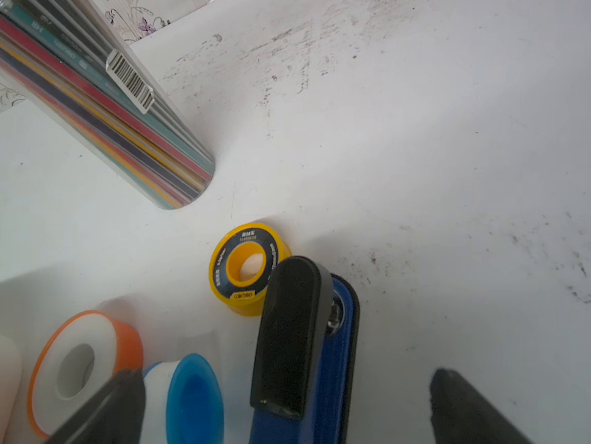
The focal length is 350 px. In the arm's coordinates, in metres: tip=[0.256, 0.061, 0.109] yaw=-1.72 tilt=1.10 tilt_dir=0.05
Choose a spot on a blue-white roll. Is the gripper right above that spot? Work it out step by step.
Blue-white roll: pixel (188, 413)
Where the gripper would land: (354, 417)
Offset right in the picture ≈ -0.077 m
Offset up in the picture ≈ 0.000 m
Picture right, in the arm's axes = (cos(yaw), sin(yaw)) = (cos(-1.72), sin(-1.72)) = (-0.149, -0.989)
Picture up, in the arm's axes = (-sin(yaw), cos(yaw)) = (0.989, -0.149)
Move = offset right × picture right + offset up × picture up = -0.077 × (-0.149, -0.989) + 0.000 × (0.989, -0.149) = (0.011, 0.076) m
Target = tip + move = (0.256, 0.061) + (0.011, 0.076) = (0.267, 0.137) m
Length of the move = √(0.011² + 0.076²) = 0.077 m
Lined up (within 0.02 m)? 0.077 ≥ 0.02, so no
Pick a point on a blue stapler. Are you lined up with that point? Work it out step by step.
Blue stapler: pixel (296, 420)
Where the gripper would land: (354, 417)
Offset right in the picture ≈ -0.015 m
Offset up in the picture ≈ -0.004 m
Picture right, in the arm's axes = (cos(yaw), sin(yaw)) = (cos(-1.72), sin(-1.72)) = (-0.149, -0.989)
Picture up, in the arm's axes = (-sin(yaw), cos(yaw)) = (0.989, -0.149)
Move = offset right × picture right + offset up × picture up = -0.015 × (-0.149, -0.989) + (-0.004) × (0.989, -0.149) = (-0.002, 0.015) m
Target = tip + move = (0.256, 0.061) + (-0.002, 0.015) = (0.254, 0.076) m
Length of the move = √((-0.002)² + 0.015²) = 0.015 m
Lined up (within 0.02 m)? 0.015 < 0.02, so yes
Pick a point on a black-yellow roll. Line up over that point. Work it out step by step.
Black-yellow roll: pixel (244, 266)
Where the gripper would land: (354, 417)
Offset right in the picture ≈ -0.064 m
Offset up in the picture ≈ 0.081 m
Picture right, in the arm's axes = (cos(yaw), sin(yaw)) = (cos(-1.72), sin(-1.72)) = (-0.149, -0.989)
Picture up, in the arm's axes = (-sin(yaw), cos(yaw)) = (0.989, -0.149)
Move = offset right × picture right + offset up × picture up = -0.064 × (-0.149, -0.989) + 0.081 × (0.989, -0.149) = (0.090, 0.051) m
Target = tip + move = (0.256, 0.061) + (0.090, 0.051) = (0.346, 0.112) m
Length of the move = √(0.090² + 0.051²) = 0.103 m
Lined up to begin with (within 0.02 m)? 0.103 ≥ 0.02, so no
